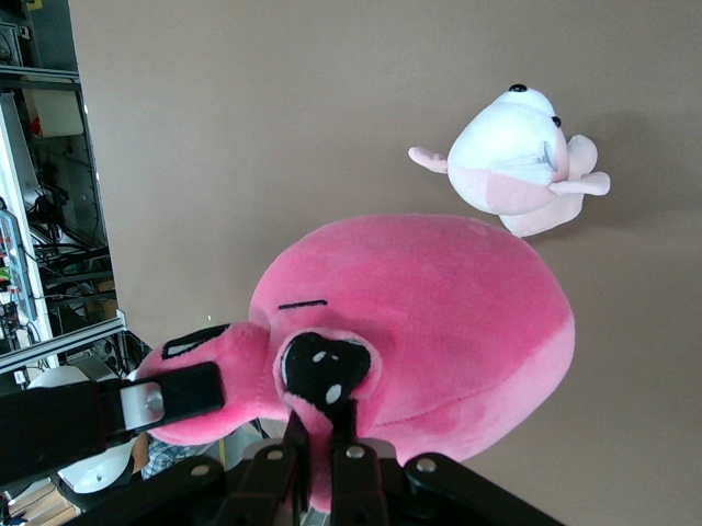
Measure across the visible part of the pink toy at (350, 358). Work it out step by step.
True size ≈ 18.6 cm
Opposite edges: (153, 432), (557, 282)
Size in the image = √((557 - 153)² + (432 - 282)²) = 431 px
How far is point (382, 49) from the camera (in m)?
0.58
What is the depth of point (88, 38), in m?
1.11
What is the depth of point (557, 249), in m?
0.50
